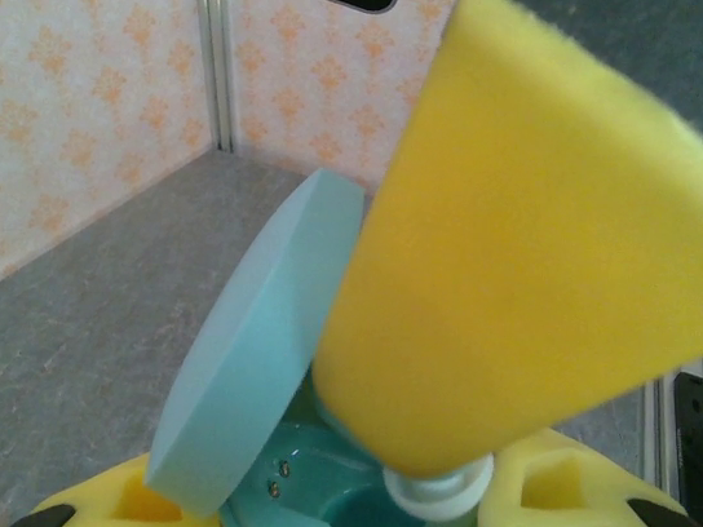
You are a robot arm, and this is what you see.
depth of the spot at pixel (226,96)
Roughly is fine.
~34 inches
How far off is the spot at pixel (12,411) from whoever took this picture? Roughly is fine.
~18 inches
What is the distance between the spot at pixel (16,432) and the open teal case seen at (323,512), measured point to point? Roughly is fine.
~20 inches
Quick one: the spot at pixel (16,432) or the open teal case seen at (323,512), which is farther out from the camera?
the spot at pixel (16,432)
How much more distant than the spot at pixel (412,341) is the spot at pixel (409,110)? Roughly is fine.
~28 inches
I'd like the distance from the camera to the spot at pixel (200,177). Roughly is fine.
~32 inches
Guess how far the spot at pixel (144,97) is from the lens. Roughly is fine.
~29 inches
